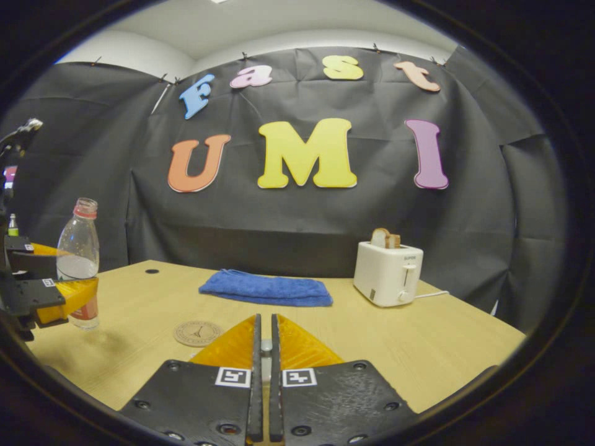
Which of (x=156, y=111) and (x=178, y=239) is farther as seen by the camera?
(x=156, y=111)

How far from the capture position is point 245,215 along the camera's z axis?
68.3 cm

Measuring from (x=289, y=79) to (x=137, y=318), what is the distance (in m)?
1.138

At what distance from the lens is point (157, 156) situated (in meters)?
0.754

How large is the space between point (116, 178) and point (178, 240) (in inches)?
20.27

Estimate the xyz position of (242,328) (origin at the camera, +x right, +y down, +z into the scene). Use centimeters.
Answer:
(-3.4, 8.0, 11.1)

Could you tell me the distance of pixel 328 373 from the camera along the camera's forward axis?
0.209 ft

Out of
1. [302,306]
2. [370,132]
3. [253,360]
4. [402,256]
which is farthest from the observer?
[370,132]

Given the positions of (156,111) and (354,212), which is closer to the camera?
(354,212)

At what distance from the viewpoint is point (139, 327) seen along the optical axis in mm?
235

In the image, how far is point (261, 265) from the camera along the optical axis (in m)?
0.680

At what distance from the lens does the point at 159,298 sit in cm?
38.0

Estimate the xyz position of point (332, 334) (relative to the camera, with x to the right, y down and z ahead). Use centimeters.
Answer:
(7.6, 24.2, 32.6)

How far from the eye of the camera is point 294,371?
0.065 m

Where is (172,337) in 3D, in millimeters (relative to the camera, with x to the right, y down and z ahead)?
(-208, 229, 238)

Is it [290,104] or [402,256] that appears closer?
[402,256]

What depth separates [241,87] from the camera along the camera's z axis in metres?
0.746

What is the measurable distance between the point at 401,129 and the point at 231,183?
69.1cm

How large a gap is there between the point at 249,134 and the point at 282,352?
81.8cm

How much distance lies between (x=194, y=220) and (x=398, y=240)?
2.320ft

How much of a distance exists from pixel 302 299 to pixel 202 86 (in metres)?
1.294

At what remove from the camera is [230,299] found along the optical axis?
0.458 metres

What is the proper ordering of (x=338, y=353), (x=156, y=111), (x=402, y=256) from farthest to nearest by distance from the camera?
1. (x=156, y=111)
2. (x=402, y=256)
3. (x=338, y=353)
